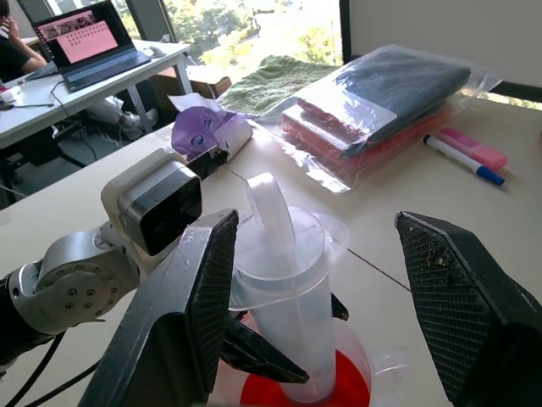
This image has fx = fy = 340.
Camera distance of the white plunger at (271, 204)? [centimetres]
11.1 centimetres from the camera.
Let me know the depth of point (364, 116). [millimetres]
Looks like 476 millimetres.
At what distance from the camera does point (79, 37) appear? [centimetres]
Depth: 139.8 centimetres.
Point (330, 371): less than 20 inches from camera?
yes
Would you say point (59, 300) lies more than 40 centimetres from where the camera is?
no
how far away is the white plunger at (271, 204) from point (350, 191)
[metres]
I'd say 0.366 metres.
